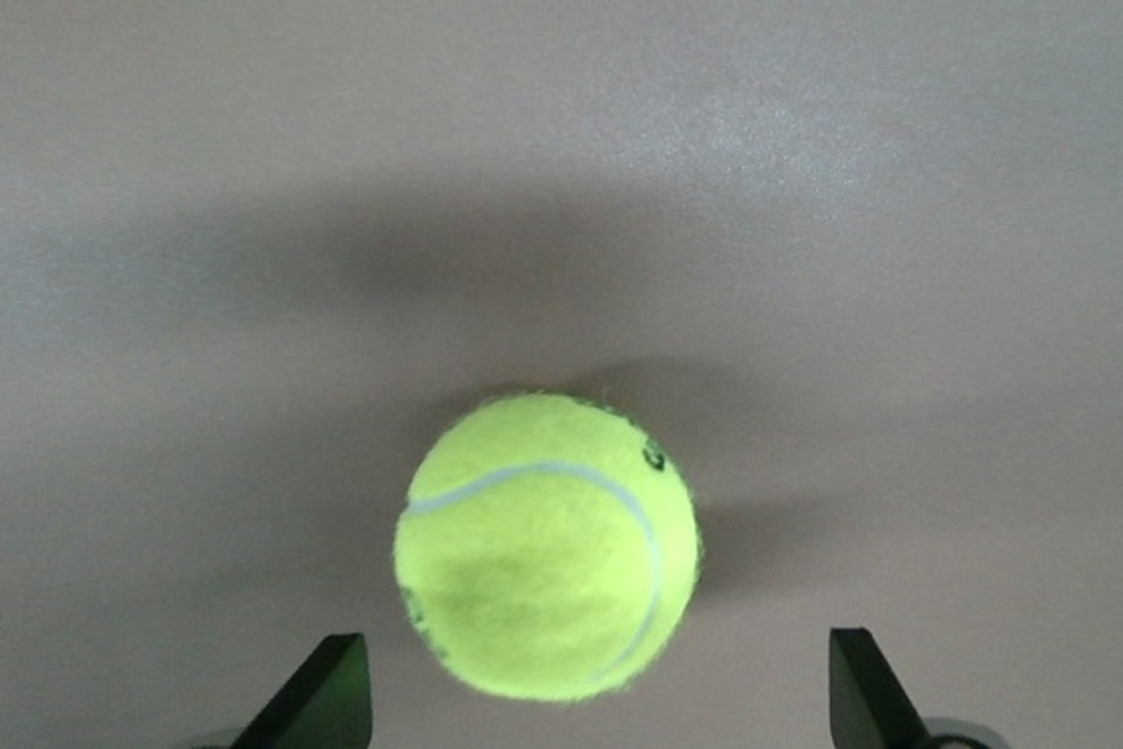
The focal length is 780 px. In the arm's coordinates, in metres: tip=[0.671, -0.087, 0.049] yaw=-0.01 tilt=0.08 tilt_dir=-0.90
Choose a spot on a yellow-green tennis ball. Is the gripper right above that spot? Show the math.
Yellow-green tennis ball: pixel (552, 544)
Going straight down, the gripper lands at: (599, 644)
Error right in the picture ≈ -0.008 m
Error up in the picture ≈ 0.026 m
Picture right, in the arm's axes = (cos(yaw), sin(yaw)) = (cos(-0.01), sin(-0.01)) = (1.000, -0.010)
Picture up, in the arm's axes = (-sin(yaw), cos(yaw)) = (0.010, 1.000)
Move = error right × picture right + error up × picture up = -0.008 × (1.000, -0.010) + 0.026 × (0.010, 1.000) = (-0.008, 0.026) m
Target = tip + move = (0.671, -0.087) + (-0.008, 0.026) = (0.663, -0.061) m
Distance to move = √((-0.008)² + 0.026²) = 0.027 m
Lined up (within 0.02 m)? 0.027 ≥ 0.02, so no
